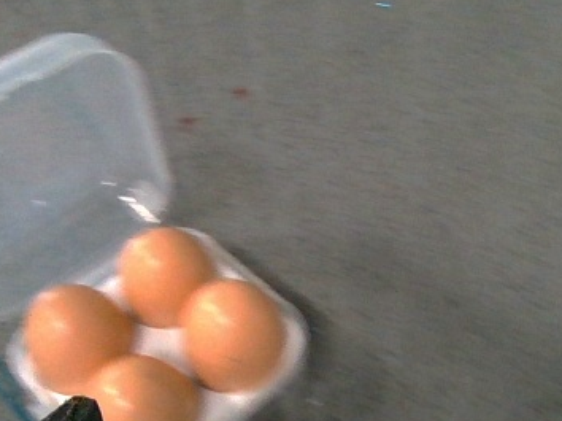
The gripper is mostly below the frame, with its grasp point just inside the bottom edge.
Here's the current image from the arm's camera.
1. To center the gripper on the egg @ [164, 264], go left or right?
Left.
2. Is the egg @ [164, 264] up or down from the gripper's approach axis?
Down.
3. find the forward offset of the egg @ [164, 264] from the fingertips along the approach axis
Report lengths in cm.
15.0cm.
